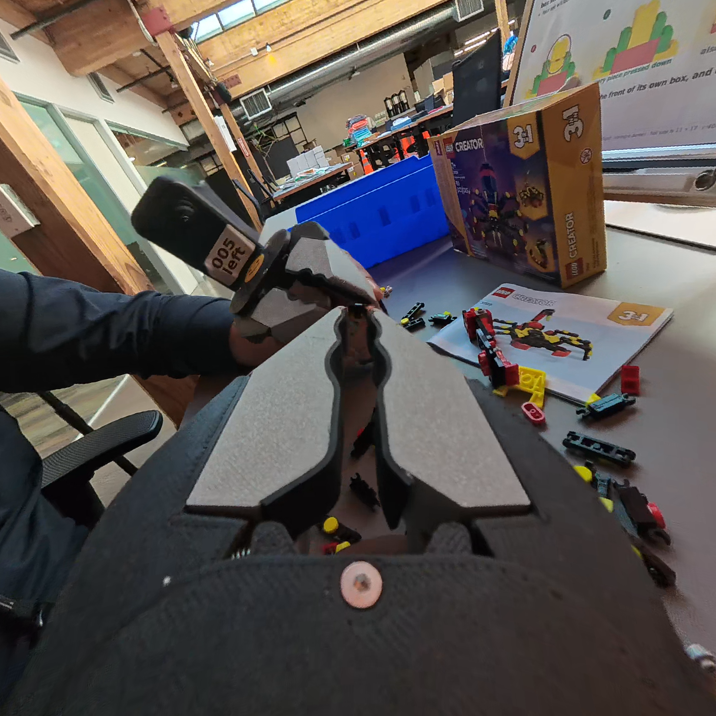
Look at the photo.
depth of the spot at pixel [643, 480]: 0.159 m
more distant of the blue plastic bin at [375, 215] / the spot at pixel [647, 170]: The blue plastic bin at [375, 215]
the white illustrated instruction board at [647, 17] distance from the blue plastic bin at [375, 215]: 0.308 m
depth of the printed instruction booklet at [574, 319]: 0.260 m
the white illustrated instruction board at [647, 17] camera distance: 0.249 m
Euclidean the printed instruction booklet at [574, 319]–the spot at pixel [647, 170]: 0.113 m
